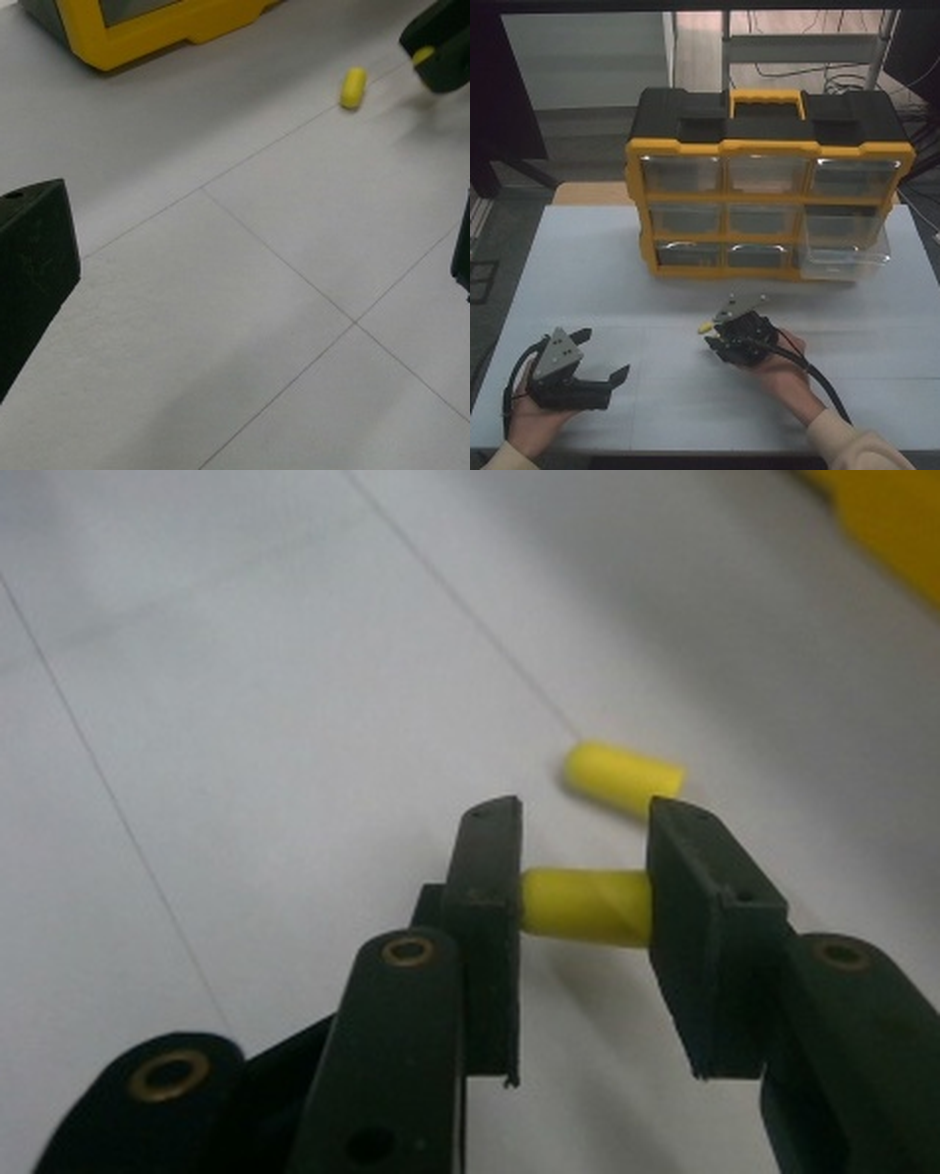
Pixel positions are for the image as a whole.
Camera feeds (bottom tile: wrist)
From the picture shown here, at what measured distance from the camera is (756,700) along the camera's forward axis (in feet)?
0.48

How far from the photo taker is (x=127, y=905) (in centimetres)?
13.3

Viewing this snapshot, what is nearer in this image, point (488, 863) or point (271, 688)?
point (488, 863)

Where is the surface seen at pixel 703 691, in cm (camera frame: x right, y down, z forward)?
(5.6, -3.2, 14.9)

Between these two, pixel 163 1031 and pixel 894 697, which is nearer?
pixel 163 1031

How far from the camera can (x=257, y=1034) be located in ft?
0.40

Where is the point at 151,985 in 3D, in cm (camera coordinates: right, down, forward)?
(-6.0, 3.1, 12.6)

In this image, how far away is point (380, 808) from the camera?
5.51 inches

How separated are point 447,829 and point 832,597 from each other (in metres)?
0.12

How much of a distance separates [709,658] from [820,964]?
0.11 metres

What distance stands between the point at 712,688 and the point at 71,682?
0.498 feet

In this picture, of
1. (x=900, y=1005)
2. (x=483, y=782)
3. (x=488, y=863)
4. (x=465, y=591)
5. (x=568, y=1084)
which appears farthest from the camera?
(x=465, y=591)

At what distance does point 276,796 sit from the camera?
0.467 feet

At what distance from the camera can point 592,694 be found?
0.15 meters

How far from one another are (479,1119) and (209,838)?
0.08m

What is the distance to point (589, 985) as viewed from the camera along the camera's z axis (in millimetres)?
122

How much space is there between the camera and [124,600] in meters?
0.17

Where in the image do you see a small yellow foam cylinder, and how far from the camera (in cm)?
(582, 905), 9.2 cm
